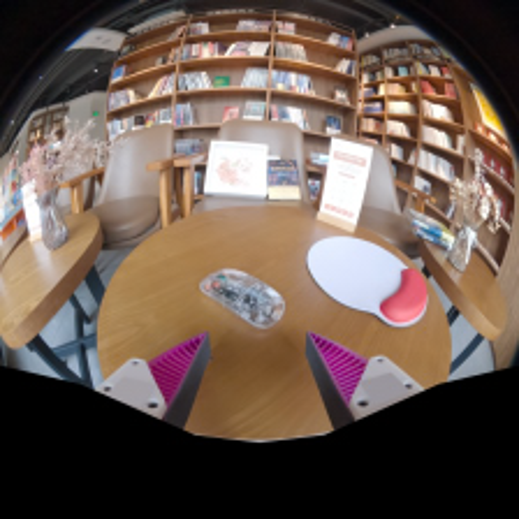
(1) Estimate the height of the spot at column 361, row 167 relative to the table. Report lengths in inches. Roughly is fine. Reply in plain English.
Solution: Its height is 7 in.
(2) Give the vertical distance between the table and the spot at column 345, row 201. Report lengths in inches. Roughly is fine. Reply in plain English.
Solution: Its height is 3 in.
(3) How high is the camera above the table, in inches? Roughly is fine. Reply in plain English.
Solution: It's 8 in up.
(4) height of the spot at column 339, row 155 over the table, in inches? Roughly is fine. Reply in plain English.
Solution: It's 7 in up.
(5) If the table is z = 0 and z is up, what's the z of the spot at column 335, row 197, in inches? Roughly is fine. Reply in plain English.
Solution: Its height is 3 in.
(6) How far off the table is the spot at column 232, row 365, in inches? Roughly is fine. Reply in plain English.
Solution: Its height is 0 in.
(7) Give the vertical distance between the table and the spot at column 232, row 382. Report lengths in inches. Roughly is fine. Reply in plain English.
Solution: Its height is 0 in.
